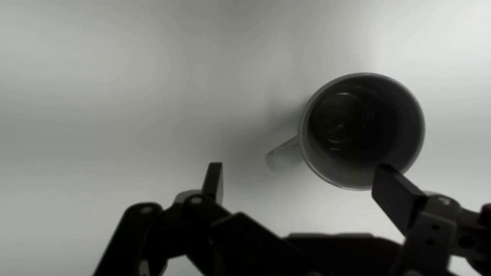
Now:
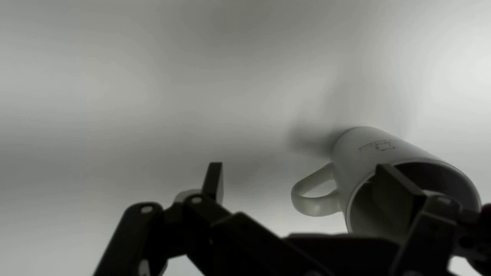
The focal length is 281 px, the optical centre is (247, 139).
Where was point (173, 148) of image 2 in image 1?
[172, 163]
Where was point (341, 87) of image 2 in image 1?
[295, 60]
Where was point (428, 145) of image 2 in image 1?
hidden
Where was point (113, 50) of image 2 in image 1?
[104, 95]
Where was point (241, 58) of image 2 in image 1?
[203, 66]
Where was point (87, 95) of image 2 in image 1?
[93, 139]
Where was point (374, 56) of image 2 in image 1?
[312, 24]
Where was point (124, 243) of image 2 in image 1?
on the gripper
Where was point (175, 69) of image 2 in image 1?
[154, 94]
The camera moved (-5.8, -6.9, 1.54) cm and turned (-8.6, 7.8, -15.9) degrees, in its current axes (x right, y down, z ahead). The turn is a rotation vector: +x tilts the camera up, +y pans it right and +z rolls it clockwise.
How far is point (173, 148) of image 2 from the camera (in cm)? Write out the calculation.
Same point in image 1: (172, 163)
Lens distortion: small
With the camera's turn undone = (172, 163) rotated by (8.6, -7.8, 15.9) degrees = (131, 93)
Shift in y = 93 - 148 = -55 px
Pixels from centre = 93 - 139 = -46 px
Depth = (focal length * move down - pixels from centre * move ahead) / shift = (281 * (-6.9) - (-46) * 1.54) / (-55) = (-1938.9 - (-70.84)) / (-55) = -1868.06 / (-55) = 34.0 cm
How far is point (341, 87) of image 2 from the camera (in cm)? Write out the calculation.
Same point in image 1: (295, 60)
Lens distortion: small
With the camera's turn undone = (295, 60) rotated by (8.6, -7.8, 15.9) degrees = (284, 26)
Shift in y = 26 - 87 = -61 px
Pixels from centre = 26 - 139 = -113 px
Depth = (focal length * move down - pixels from centre * move ahead) / shift = (281 * (-6.9) - (-113) * 1.54) / (-61) = (-1938.9 - (-174.02)) / (-61) = -1764.88 / (-61) = 28.9 cm
